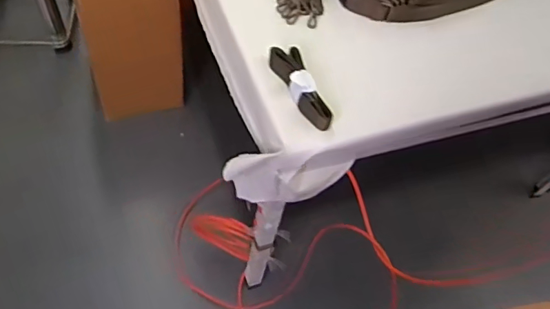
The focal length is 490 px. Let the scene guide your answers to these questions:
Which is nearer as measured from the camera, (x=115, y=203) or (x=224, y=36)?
(x=224, y=36)

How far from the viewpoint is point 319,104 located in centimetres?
89.7

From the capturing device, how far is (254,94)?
987 mm

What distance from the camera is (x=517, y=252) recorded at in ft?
6.66

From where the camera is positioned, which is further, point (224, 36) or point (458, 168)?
point (458, 168)

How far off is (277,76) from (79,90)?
143.9 cm

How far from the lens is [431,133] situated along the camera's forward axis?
1181 mm

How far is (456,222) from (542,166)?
1.325 ft

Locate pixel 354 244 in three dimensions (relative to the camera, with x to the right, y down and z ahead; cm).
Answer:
(21.8, 24.7, 134.2)

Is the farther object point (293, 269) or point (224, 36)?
point (293, 269)

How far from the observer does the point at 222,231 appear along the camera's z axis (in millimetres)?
1528

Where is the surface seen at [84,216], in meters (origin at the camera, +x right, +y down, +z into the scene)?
(-0.635, 0.208, 1.629)

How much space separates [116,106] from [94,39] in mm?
270

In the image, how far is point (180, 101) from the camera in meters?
1.87

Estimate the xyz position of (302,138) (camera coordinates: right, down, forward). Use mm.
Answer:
(50, -29, 899)

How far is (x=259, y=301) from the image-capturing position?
1.51 m

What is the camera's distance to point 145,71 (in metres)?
1.74

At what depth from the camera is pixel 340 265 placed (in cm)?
137.0

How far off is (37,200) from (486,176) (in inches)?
66.75

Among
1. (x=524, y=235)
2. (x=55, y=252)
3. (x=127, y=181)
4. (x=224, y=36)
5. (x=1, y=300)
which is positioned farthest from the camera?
(x=524, y=235)

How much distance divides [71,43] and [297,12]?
134.3cm

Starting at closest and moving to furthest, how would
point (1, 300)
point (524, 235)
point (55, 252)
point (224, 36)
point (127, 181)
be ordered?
point (224, 36)
point (1, 300)
point (55, 252)
point (127, 181)
point (524, 235)

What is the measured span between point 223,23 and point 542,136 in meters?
1.38
